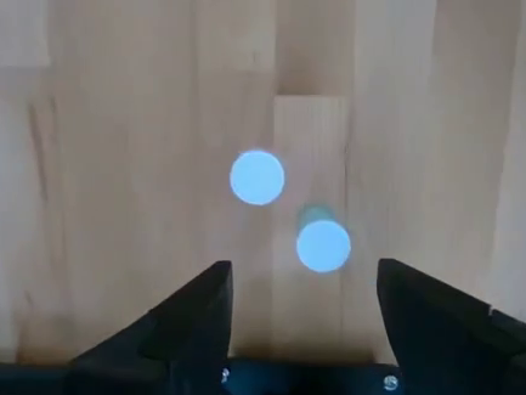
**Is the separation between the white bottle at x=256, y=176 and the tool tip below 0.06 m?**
nope

